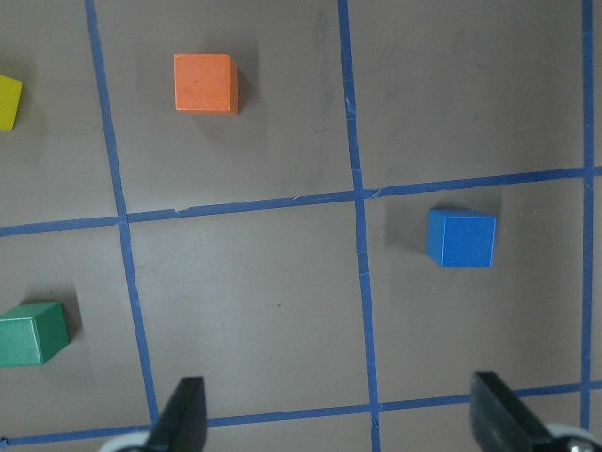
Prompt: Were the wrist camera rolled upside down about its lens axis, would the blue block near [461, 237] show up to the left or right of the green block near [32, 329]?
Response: left

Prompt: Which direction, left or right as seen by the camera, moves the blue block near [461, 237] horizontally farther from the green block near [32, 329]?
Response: right

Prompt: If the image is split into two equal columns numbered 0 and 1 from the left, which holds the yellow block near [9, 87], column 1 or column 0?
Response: column 0

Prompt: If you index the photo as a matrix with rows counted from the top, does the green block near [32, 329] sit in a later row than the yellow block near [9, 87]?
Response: yes

